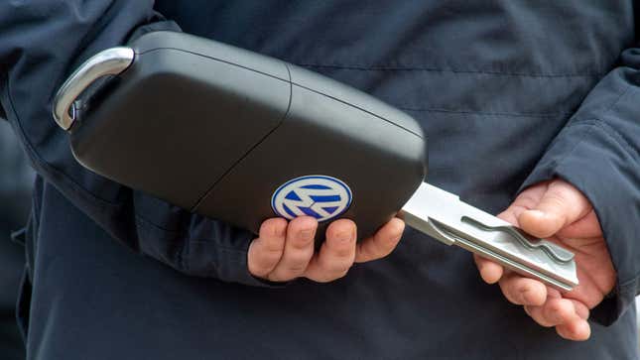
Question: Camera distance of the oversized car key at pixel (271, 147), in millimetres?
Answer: 722 mm, roughly.

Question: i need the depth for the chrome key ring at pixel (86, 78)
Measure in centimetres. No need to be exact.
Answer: Maybe 70 cm.

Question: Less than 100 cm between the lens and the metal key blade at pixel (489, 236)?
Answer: yes

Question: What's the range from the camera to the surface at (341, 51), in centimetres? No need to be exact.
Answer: I'd say 82 cm.

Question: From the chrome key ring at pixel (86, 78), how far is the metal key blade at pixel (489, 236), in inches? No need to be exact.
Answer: About 11 in, straight-line.

